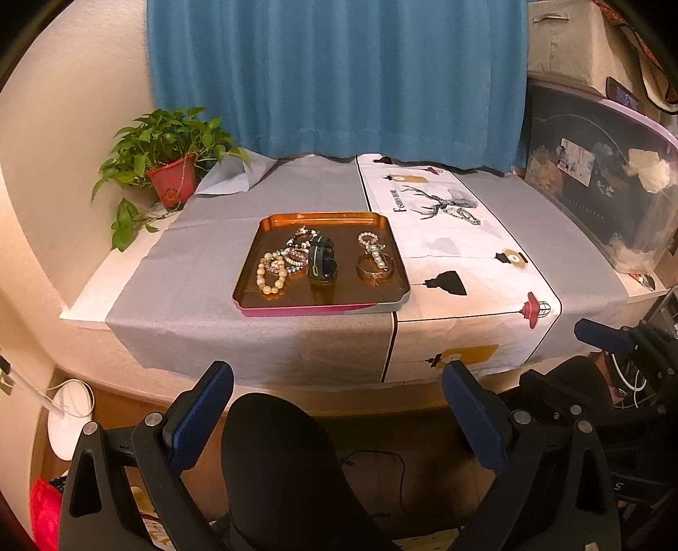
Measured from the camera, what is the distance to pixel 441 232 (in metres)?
0.489

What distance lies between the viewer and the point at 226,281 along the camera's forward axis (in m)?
0.399

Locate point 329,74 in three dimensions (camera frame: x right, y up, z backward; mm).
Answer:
(-25, 642, -593)

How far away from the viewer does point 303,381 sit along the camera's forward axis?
0.422 metres

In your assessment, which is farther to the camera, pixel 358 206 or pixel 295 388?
pixel 358 206

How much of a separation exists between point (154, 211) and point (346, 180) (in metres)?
0.595

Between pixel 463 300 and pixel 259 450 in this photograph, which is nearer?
pixel 259 450

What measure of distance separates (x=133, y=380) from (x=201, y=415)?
0.812m

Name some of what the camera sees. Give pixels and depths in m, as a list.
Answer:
- tray (384, 302): 0.334 m

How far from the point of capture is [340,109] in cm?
66.1

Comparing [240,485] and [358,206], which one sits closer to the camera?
[240,485]

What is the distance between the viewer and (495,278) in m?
0.387

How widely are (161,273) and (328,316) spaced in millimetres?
344

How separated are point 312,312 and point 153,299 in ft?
0.948

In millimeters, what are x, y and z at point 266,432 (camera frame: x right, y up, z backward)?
(-75, -152, -237)

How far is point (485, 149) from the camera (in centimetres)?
71.1

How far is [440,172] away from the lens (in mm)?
759

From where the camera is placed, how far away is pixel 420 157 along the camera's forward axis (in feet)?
2.455
